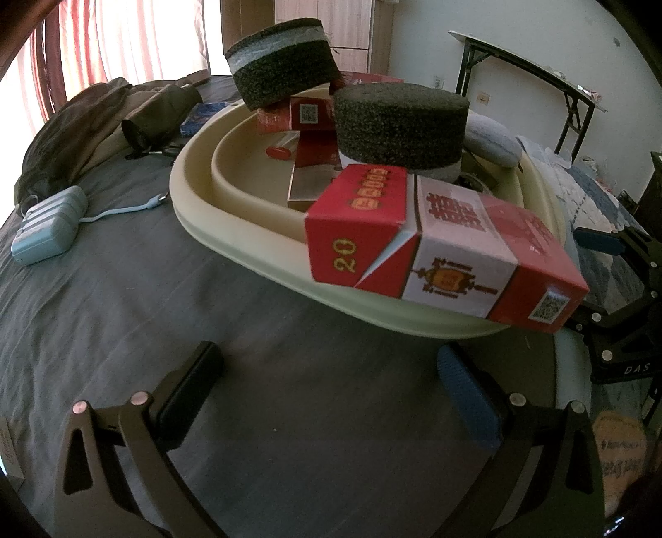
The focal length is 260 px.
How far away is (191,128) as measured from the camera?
31.2 cm

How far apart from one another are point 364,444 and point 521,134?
92.73 inches

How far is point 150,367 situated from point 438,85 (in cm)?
228.7

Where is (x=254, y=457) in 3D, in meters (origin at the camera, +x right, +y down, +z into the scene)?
(-0.029, 0.074, 0.079)

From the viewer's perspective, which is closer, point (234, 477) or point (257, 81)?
point (234, 477)

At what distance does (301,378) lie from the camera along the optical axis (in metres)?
0.10

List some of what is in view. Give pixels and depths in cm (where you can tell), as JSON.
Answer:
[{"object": "dark bag", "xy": [104, 120]}, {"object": "folding table", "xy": [538, 72]}, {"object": "cord", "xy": [125, 211]}, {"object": "cream oval basin", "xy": [248, 244], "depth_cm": 8.7}]

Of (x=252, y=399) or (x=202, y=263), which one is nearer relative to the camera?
(x=252, y=399)

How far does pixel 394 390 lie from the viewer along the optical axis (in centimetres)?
10.0

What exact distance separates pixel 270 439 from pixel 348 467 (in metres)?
0.03

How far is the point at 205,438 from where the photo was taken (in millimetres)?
82

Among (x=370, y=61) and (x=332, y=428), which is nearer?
(x=332, y=428)

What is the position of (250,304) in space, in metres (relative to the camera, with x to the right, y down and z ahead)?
(-0.037, 0.015, 0.119)

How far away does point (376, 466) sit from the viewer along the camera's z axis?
7.9cm

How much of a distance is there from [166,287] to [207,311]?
0.108 feet

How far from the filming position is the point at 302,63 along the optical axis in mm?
103

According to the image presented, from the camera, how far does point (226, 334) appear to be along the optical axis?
0.360 ft

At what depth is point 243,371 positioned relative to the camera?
101 mm
